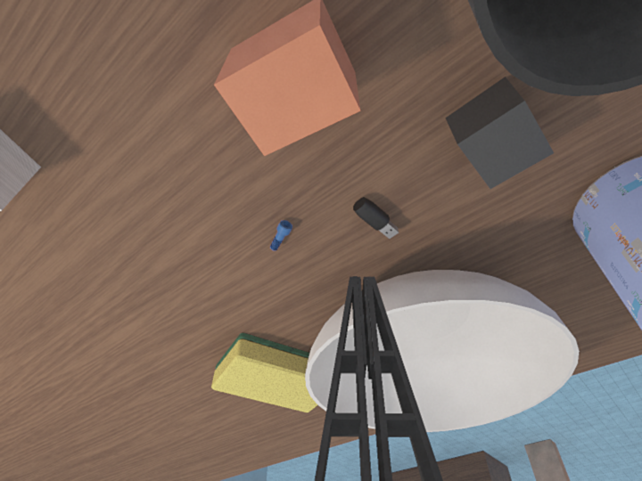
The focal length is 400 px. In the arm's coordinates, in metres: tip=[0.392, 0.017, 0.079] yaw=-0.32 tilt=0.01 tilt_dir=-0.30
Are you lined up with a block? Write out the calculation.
Block: at (290, 79)
Where the gripper would land: (345, 104)
Gap right in the picture ≈ -0.025 m
Gap up in the picture ≈ 0.031 m
Picture right, in the arm's axes = (cos(yaw), sin(yaw)) = (cos(-0.32), sin(-0.32)) = (0.949, -0.315)
Picture up, in the arm's axes = (-sin(yaw), cos(yaw)) = (0.315, 0.949)
Move = gap right * picture right + gap up * picture up = -0.025 * (0.949, -0.315) + 0.031 * (0.315, 0.949) = (-0.014, 0.037) m
Target = tip + move = (0.392, 0.017) + (-0.014, 0.037) = (0.378, 0.054) m
Length of the move = sqrt((-0.014)^2 + 0.037^2) = 0.040 m
Lined up (within 0.02 m)? 0.040 >= 0.02, so no
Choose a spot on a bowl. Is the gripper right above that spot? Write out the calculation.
Bowl: at (456, 350)
Where the gripper would land: (345, 104)
Gap right in the picture ≈ 0.106 m
Gap up in the picture ≈ -0.234 m
Picture right, in the arm's axes = (cos(yaw), sin(yaw)) = (cos(-0.32), sin(-0.32)) = (0.949, -0.315)
Picture up, in the arm's axes = (-sin(yaw), cos(yaw)) = (0.315, 0.949)
Move = gap right * picture right + gap up * picture up = 0.106 * (0.949, -0.315) + (-0.234) * (0.315, 0.949) = (0.027, -0.255) m
Target = tip + move = (0.392, 0.017) + (0.027, -0.255) = (0.419, -0.238) m
Length of the move = sqrt(0.027^2 + (-0.255)^2) = 0.256 m
Lined up (within 0.02 m)? 0.256 >= 0.02, so no
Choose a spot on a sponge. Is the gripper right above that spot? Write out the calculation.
Sponge: at (265, 372)
Where the gripper would land: (345, 104)
Gap right in the picture ≈ -0.068 m
Gap up in the picture ≈ -0.242 m
Picture right, in the arm's axes = (cos(yaw), sin(yaw)) = (cos(-0.32), sin(-0.32)) = (0.949, -0.315)
Picture up, in the arm's axes = (-sin(yaw), cos(yaw)) = (0.315, 0.949)
Move = gap right * picture right + gap up * picture up = -0.068 * (0.949, -0.315) + (-0.242) * (0.315, 0.949) = (-0.141, -0.208) m
Target = tip + move = (0.392, 0.017) + (-0.141, -0.208) = (0.251, -0.191) m
Length of the move = sqrt((-0.141)^2 + (-0.208)^2) = 0.251 m
Lined up (within 0.02 m)? 0.251 >= 0.02, so no
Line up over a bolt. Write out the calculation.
Bolt: at (281, 232)
Where the gripper would land: (345, 104)
Gap right in the picture ≈ -0.042 m
Gap up in the picture ≈ -0.084 m
Picture right, in the arm's axes = (cos(yaw), sin(yaw)) = (cos(-0.32), sin(-0.32)) = (0.949, -0.315)
Picture up, in the arm's axes = (-sin(yaw), cos(yaw)) = (0.315, 0.949)
Move = gap right * picture right + gap up * picture up = -0.042 * (0.949, -0.315) + (-0.084) * (0.315, 0.949) = (-0.066, -0.066) m
Target = tip + move = (0.392, 0.017) + (-0.066, -0.066) = (0.326, -0.049) m
Length of the move = sqrt((-0.066)^2 + (-0.066)^2) = 0.093 m
Lined up before moving (within 0.02 m)? 0.093 >= 0.02, so no
